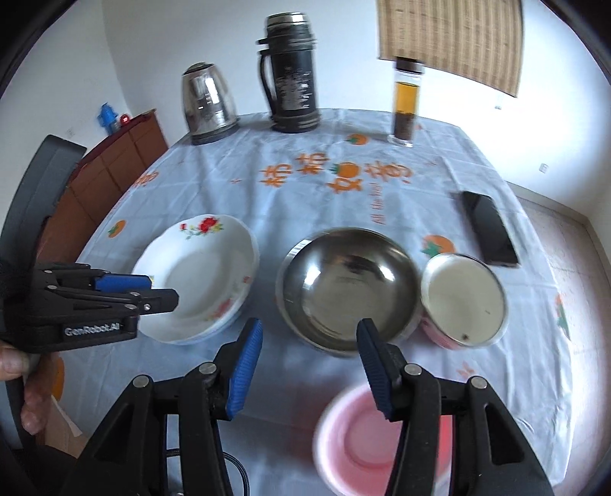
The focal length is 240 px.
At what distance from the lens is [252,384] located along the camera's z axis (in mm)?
205

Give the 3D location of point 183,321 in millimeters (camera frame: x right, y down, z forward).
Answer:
(-147, 70, 242)

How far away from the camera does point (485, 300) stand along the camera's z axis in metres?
0.208

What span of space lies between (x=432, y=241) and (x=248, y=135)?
538 millimetres

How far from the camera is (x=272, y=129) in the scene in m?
0.568

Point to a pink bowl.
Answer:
(366, 439)

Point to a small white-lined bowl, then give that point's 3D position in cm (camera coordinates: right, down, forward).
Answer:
(464, 301), at (18.5, 4.7, 23.1)

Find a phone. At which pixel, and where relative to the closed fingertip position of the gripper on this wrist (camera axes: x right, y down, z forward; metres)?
[488,233], offset (0.283, -0.083, 0.157)

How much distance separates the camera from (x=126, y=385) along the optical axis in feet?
0.642

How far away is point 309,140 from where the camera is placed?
49.8 centimetres

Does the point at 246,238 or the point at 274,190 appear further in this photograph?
the point at 274,190

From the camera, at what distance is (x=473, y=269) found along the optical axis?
21.6cm

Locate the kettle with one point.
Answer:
(209, 107)

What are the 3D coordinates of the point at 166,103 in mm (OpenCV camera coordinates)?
(-1416, -1595, 1621)

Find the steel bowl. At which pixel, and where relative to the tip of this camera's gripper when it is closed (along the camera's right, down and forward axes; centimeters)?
(346, 290), offset (3.7, -0.9, 10.0)

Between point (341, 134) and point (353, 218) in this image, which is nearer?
point (353, 218)

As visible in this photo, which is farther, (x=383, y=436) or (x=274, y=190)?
(x=274, y=190)

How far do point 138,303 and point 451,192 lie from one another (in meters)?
0.465

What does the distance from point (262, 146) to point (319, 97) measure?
1446 millimetres

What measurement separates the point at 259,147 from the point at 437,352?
52.7 centimetres

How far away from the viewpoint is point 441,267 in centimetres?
22.5

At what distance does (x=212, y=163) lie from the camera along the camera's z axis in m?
0.480
